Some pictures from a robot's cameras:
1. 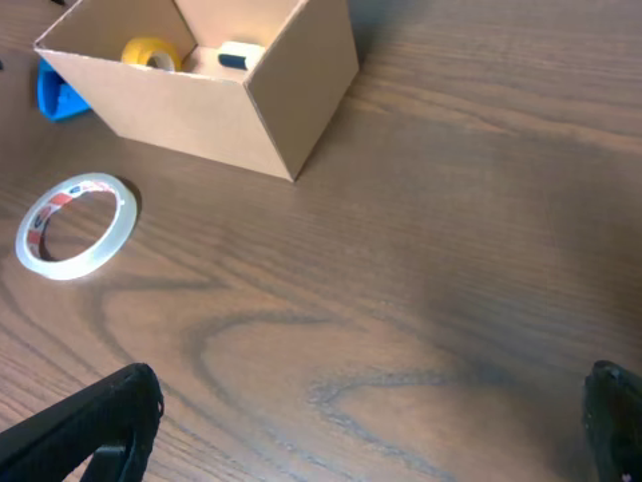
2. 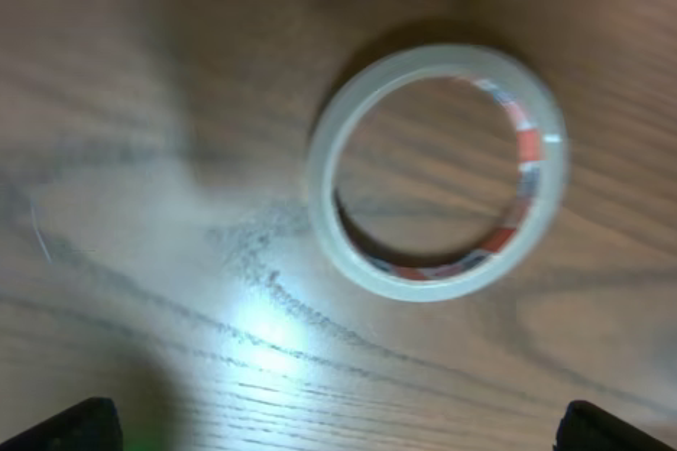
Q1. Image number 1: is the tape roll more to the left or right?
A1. left

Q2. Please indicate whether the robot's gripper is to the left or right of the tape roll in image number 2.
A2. left

